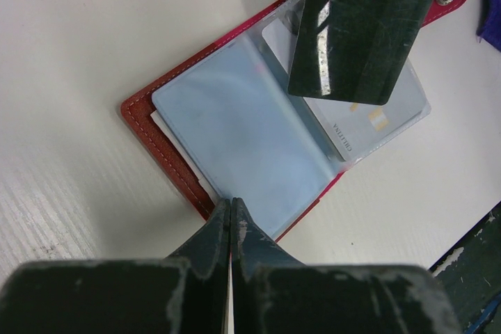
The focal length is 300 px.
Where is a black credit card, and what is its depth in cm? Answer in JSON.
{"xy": [356, 33], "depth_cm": 14.0}
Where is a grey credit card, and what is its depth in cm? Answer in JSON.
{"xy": [358, 124], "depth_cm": 16.6}
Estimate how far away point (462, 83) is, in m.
0.23
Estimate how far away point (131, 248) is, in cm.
13.8
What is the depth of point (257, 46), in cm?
15.0
